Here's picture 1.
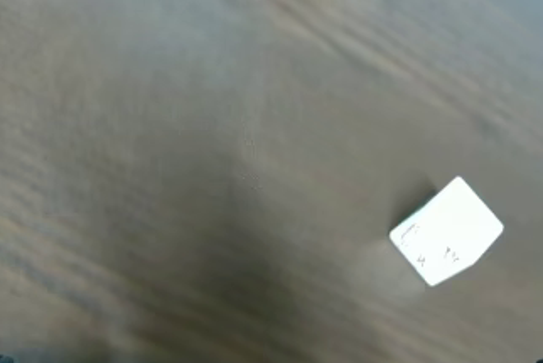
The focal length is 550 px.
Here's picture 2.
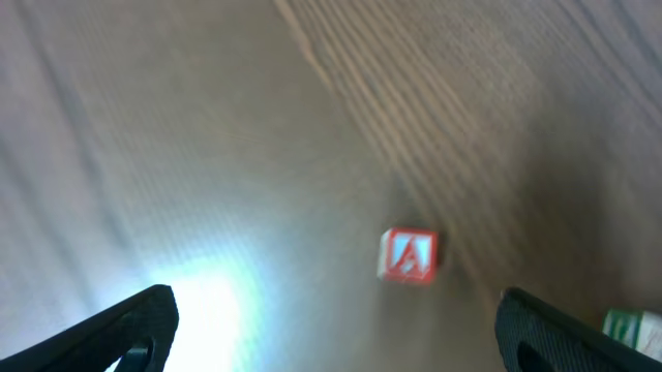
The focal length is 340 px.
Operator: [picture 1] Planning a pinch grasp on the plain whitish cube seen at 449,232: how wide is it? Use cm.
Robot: roughly 4.1cm
